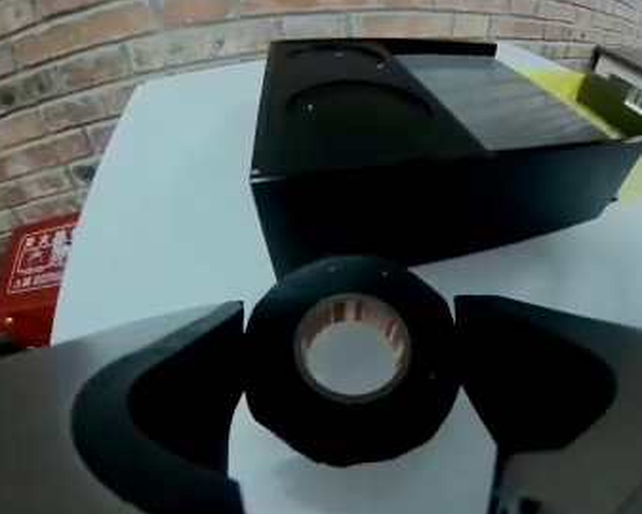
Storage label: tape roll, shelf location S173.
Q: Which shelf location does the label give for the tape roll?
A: The label gives shelf location S173 for the tape roll.
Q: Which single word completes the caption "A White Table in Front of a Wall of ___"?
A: Bricks
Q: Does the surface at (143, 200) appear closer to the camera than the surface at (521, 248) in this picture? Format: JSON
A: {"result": false}
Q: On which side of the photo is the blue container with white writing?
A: Left, but it is red.
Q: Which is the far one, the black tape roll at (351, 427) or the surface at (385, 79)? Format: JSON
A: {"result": "surface at (385, 79)"}
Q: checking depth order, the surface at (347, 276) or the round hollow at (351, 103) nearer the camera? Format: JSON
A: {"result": "surface at (347, 276)"}
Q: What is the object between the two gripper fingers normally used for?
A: It is normally used for sticking, sealing or wrapping things.
